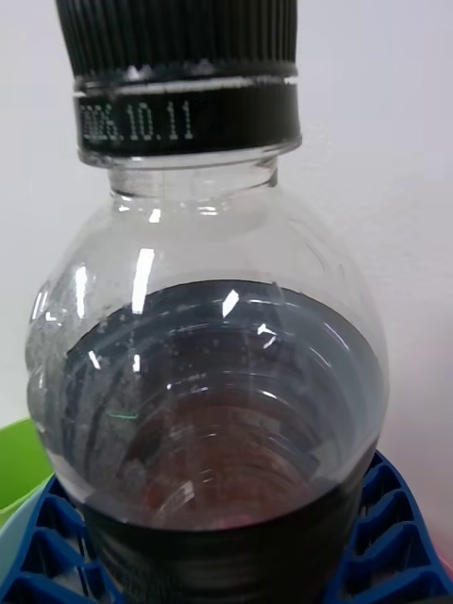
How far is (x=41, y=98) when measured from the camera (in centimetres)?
30.1

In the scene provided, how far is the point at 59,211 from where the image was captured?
33.6 centimetres

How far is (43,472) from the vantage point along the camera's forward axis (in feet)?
1.386

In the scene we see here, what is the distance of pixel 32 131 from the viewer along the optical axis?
1.028ft

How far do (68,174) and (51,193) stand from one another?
27 millimetres

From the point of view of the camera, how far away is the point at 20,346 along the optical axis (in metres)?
0.424

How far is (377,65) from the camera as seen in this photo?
0.769 feet

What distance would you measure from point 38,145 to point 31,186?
0.121ft

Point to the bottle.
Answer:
[213,395]

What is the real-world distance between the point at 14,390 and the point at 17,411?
3.5 centimetres

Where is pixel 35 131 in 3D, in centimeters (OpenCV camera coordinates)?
(-15.9, -14.8, 31.2)

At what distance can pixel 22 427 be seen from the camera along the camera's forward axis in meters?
0.425

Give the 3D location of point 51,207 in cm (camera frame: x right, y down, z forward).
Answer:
(-15.6, -8.9, 33.6)

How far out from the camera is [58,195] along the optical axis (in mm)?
330
